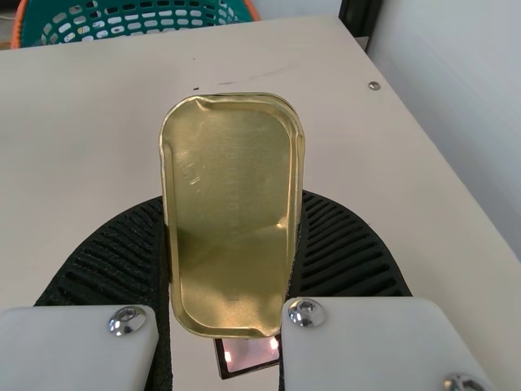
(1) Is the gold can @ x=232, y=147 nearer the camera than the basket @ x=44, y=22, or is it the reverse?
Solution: gold can
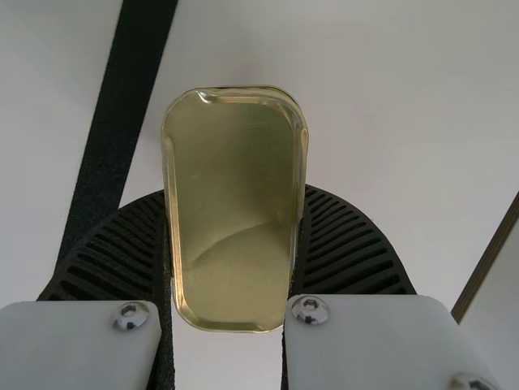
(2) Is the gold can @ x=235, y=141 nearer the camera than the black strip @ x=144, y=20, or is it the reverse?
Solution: gold can
